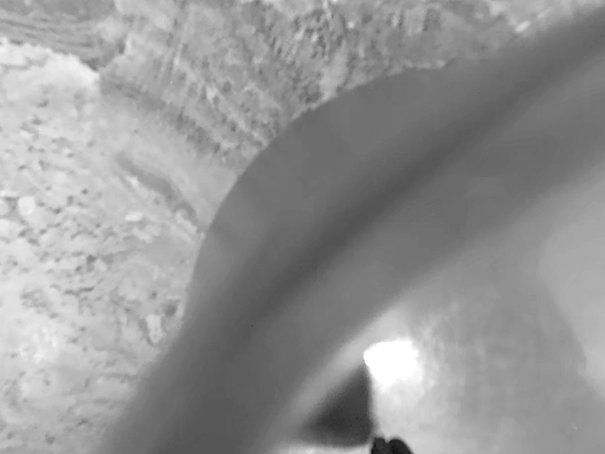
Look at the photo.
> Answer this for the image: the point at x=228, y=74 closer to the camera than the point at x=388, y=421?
yes
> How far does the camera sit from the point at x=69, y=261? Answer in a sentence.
It's roughly 8.4 centimetres from the lens.
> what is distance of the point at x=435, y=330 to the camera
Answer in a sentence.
I'd say 9.6 centimetres.
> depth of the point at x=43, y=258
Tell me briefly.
Roughly 8.3 centimetres from the viewpoint.
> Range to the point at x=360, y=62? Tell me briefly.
Maybe 8.2 centimetres.
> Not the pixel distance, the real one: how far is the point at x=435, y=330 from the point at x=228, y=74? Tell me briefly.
5.8 centimetres or so.
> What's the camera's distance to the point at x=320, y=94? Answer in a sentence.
It's 8.2 centimetres away.
